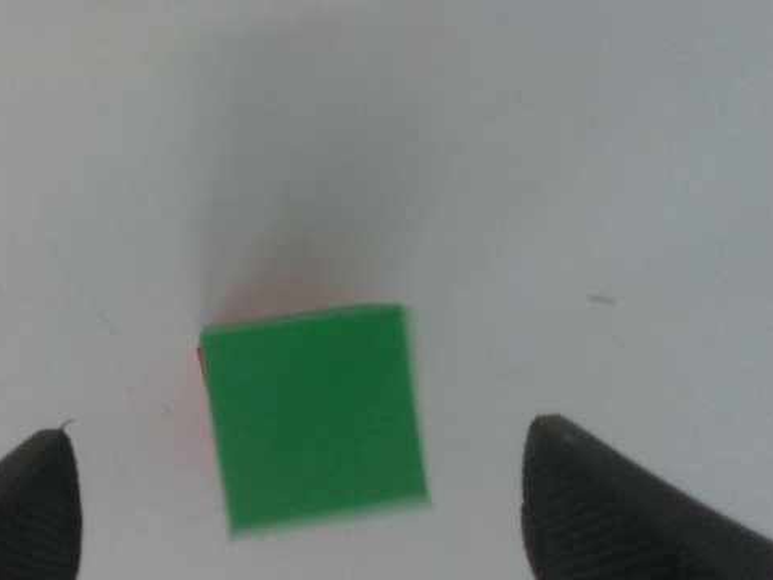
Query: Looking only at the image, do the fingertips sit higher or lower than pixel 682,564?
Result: Higher.
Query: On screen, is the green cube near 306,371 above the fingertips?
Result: Yes.
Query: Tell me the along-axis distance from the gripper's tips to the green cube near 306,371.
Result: About 2 inches.
